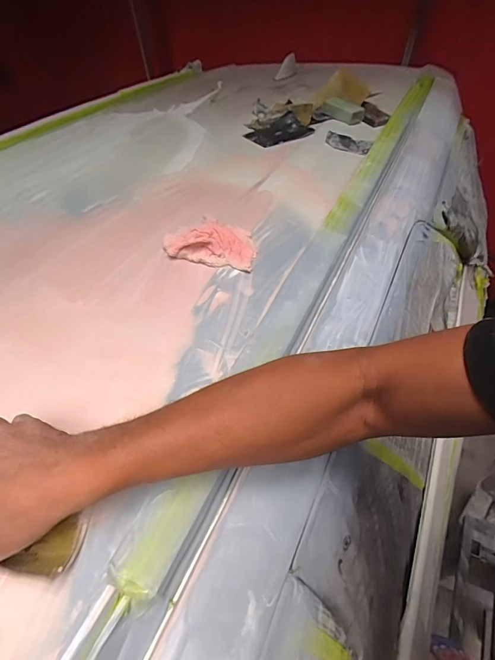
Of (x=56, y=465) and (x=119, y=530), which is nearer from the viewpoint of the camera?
(x=56, y=465)

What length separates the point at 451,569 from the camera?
1366 millimetres

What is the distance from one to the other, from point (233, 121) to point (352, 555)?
100.6 cm

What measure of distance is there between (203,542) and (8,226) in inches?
25.52

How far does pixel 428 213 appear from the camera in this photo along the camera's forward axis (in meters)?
0.75

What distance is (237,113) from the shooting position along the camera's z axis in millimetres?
1012

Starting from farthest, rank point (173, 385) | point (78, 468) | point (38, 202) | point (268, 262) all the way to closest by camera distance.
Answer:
point (38, 202)
point (268, 262)
point (173, 385)
point (78, 468)

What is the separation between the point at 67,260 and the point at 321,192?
18.70 inches

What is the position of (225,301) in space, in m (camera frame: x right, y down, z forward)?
(-0.030, -0.038, 0.487)

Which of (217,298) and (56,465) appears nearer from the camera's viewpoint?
(56,465)

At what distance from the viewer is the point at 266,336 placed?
0.42 metres

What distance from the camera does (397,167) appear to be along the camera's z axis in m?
0.75

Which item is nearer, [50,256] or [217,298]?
[217,298]

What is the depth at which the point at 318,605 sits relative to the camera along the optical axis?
0.32m

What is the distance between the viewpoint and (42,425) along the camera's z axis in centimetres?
29.3

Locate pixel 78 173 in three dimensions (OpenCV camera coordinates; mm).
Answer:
(-391, -362, 847)

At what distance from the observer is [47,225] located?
645mm

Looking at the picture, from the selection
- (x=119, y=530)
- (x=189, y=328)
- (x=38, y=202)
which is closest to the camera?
(x=119, y=530)

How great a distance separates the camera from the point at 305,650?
0.978 feet

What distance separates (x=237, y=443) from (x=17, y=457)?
15.7 centimetres

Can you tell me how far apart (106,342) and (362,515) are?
378 millimetres

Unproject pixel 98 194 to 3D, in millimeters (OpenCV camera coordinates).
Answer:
(-324, -293, 793)

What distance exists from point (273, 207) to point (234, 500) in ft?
1.57
